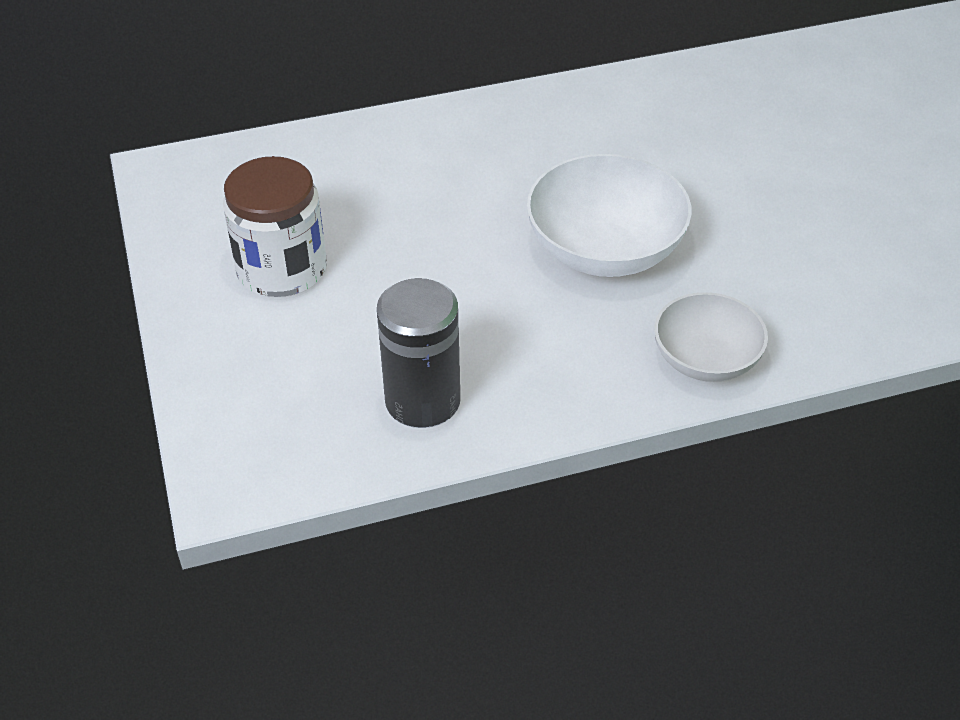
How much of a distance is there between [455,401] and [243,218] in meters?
0.254

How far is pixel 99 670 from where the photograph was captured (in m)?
1.703

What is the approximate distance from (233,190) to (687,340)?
0.432 m

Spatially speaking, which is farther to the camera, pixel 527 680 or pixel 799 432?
pixel 799 432

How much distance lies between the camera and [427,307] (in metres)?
1.044

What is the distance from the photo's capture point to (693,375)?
1.125m

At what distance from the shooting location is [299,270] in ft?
3.952

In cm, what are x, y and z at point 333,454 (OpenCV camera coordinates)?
(-12.4, 8.0, 109.8)

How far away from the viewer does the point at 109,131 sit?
8.157 feet

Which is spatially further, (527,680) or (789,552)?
(789,552)

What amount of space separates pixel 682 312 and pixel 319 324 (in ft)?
1.095

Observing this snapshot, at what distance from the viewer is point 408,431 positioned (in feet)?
3.658

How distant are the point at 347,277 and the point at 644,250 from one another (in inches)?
11.36

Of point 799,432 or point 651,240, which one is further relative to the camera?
point 799,432

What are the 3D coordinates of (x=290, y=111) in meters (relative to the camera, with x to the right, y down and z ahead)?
(-0.368, -0.483, 2.526)

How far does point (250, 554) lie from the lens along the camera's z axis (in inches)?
71.85

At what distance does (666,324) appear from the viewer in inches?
46.22

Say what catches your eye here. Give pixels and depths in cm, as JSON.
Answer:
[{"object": "can", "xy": [419, 352], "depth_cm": 104.3}]
